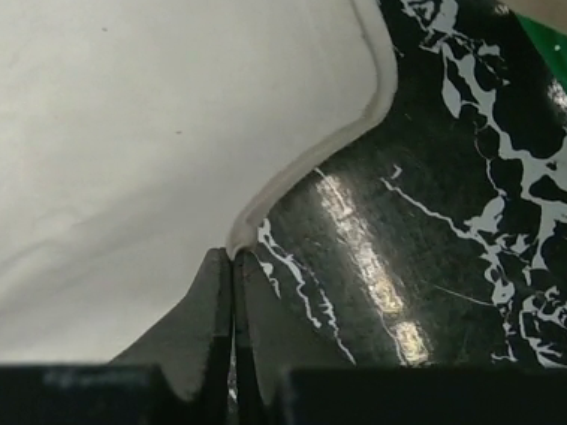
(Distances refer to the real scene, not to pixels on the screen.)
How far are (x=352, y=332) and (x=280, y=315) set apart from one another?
0.678 ft

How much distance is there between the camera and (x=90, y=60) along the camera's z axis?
30.2 centimetres

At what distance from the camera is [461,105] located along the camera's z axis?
0.244m

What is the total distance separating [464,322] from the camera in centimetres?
27.7

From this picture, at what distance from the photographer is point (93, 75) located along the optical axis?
0.304 metres

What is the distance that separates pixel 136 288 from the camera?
1.125 feet

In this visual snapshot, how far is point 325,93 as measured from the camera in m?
0.261

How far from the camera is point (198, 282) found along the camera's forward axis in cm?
12.0

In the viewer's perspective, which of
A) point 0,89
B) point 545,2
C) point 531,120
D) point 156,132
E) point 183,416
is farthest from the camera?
point 0,89

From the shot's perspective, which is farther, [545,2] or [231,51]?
[231,51]

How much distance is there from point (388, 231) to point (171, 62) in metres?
0.133

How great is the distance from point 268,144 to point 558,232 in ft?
0.428

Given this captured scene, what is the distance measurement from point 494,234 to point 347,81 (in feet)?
0.298

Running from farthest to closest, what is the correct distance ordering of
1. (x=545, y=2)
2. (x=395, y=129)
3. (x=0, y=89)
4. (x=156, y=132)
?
(x=0, y=89) → (x=156, y=132) → (x=395, y=129) → (x=545, y=2)

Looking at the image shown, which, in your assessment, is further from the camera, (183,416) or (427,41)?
(427,41)

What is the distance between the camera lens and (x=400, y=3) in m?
0.239

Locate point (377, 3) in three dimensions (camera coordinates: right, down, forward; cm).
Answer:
(3.9, -8.6, 24.2)

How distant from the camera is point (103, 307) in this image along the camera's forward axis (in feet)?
1.175

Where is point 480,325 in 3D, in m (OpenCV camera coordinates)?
(0.089, 0.051, 0.275)

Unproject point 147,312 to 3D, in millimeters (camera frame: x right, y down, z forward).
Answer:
(-81, 59, 345)

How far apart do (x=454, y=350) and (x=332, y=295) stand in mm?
62

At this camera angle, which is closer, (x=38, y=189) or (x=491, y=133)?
(x=491, y=133)
